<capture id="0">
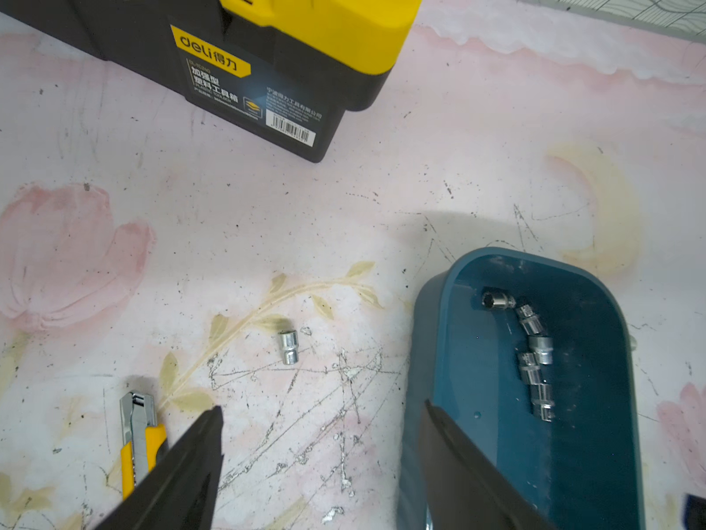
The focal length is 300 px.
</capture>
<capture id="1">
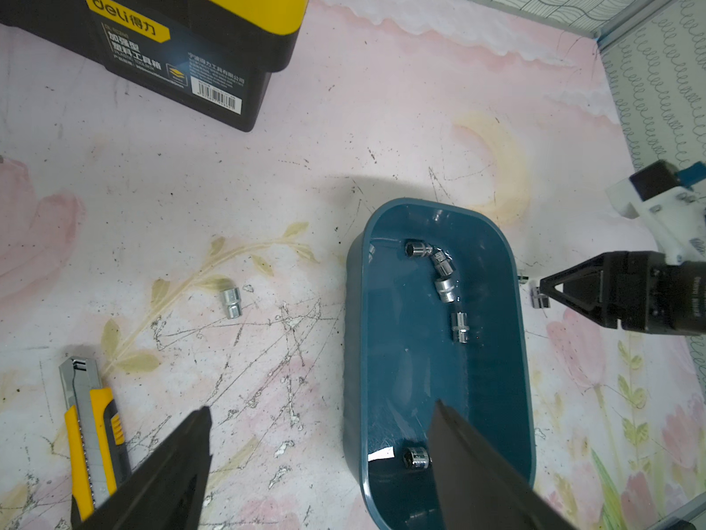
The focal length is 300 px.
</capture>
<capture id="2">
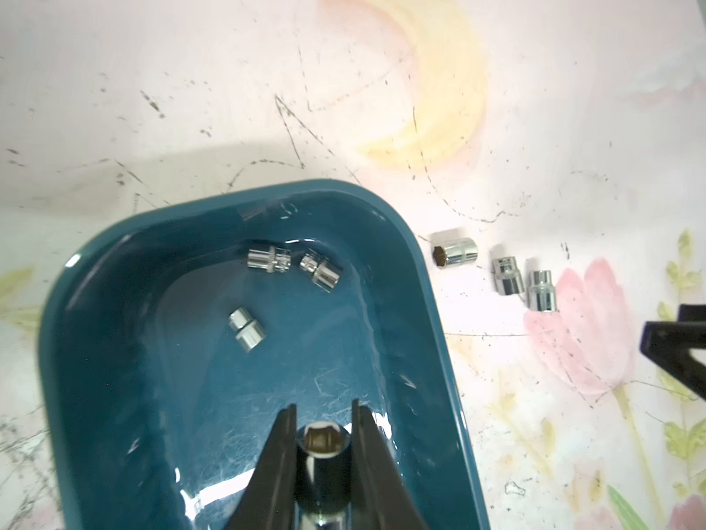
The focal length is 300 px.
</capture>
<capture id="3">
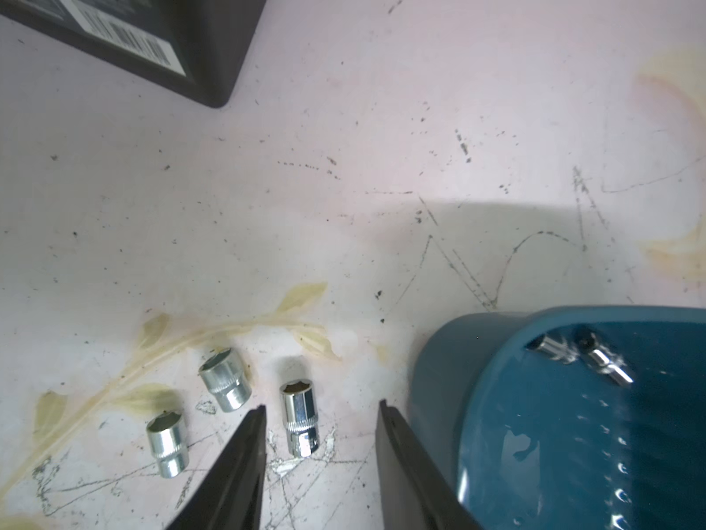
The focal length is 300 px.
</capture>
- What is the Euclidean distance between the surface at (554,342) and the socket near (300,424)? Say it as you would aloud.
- Fourteen centimetres
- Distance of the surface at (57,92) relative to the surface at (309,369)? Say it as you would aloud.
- Eighteen centimetres
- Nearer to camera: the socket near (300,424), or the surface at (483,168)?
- The socket near (300,424)
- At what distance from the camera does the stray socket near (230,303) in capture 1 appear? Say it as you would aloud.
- Twenty-four centimetres
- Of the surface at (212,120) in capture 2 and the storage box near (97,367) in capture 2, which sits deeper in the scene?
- The surface at (212,120) in capture 2
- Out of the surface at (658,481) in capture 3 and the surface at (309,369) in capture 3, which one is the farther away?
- The surface at (658,481) in capture 3
